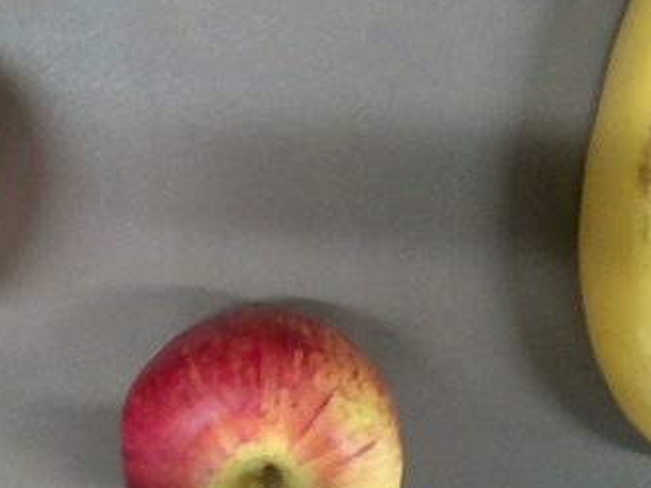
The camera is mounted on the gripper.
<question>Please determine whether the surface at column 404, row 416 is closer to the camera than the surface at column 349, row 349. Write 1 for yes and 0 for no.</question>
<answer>0</answer>
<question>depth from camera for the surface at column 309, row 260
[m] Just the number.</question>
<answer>0.231</answer>
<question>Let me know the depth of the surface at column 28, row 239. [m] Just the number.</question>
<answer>0.223</answer>
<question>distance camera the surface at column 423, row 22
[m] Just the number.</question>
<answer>0.223</answer>
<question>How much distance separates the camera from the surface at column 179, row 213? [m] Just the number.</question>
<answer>0.226</answer>
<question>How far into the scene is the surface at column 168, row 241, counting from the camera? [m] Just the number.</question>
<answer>0.227</answer>
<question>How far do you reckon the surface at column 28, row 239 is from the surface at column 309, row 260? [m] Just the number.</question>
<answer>0.086</answer>
